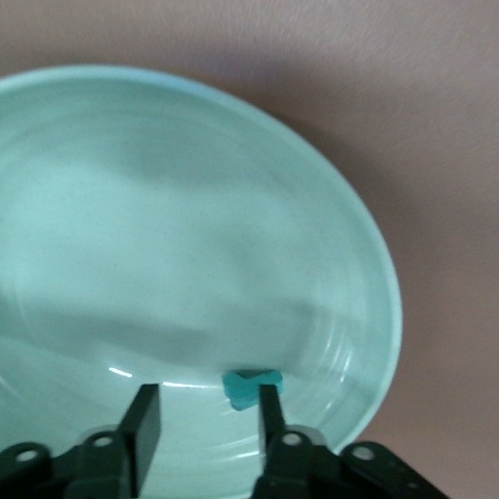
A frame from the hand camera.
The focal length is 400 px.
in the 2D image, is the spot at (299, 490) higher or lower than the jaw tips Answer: lower
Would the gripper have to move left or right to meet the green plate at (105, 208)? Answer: left
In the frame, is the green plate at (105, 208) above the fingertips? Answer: yes
